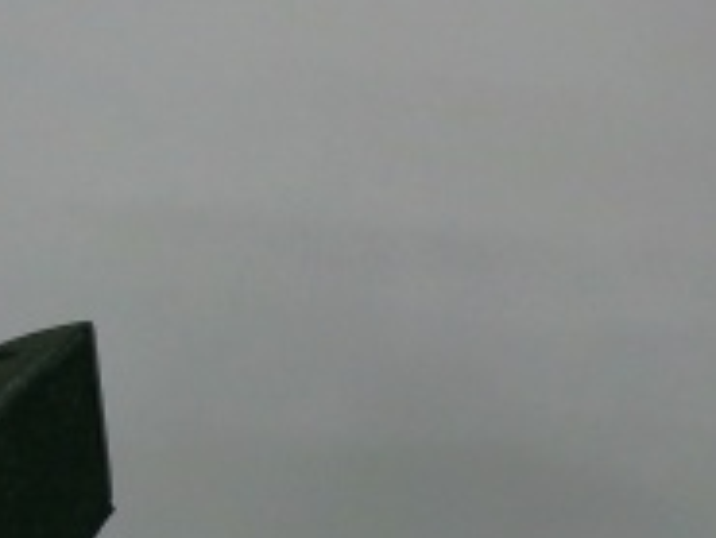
Estimate the real-world distance between the surface at (400,361) and the surface at (330,94). A rough figure will do. Tell me briefly. Looks like 0.09 meters.
If I'm looking through this camera, how far away is the surface at (419,536)? A rough figure will do. Tell me briefly. Approximately 0.17 meters.
Give the 3D distance separating the surface at (176,59) and the surface at (590,404). A rough figure will do. Tell me briefly. I get 0.15 meters.
whether the surface at (330,94) is farther from the viewer than the surface at (590,404) Yes
